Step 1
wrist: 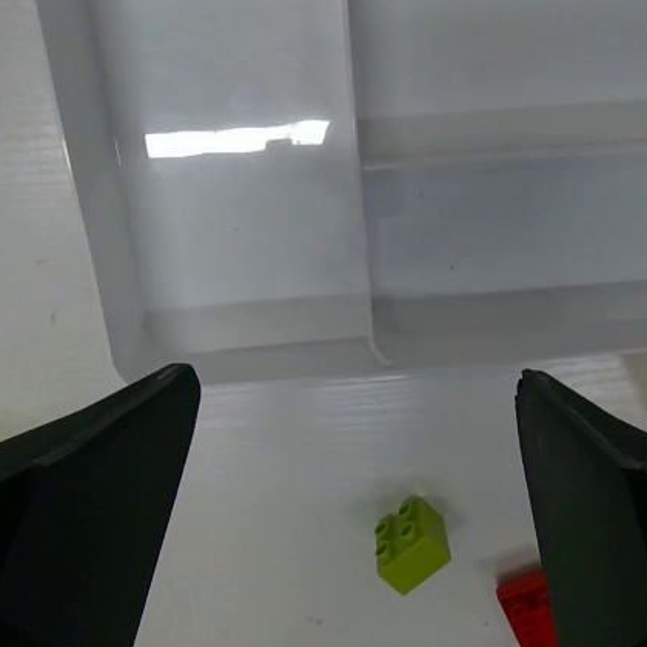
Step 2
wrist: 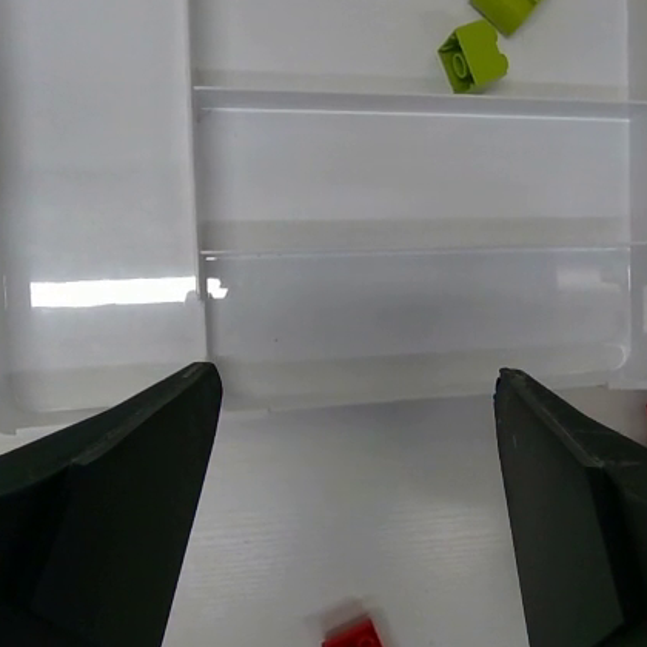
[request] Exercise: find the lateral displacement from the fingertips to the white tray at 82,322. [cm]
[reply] 14.9 to the left
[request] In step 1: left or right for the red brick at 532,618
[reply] right
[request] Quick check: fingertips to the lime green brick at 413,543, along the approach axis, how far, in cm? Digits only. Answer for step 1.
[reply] 1.5
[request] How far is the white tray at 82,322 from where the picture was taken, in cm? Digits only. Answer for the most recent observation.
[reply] 31.8
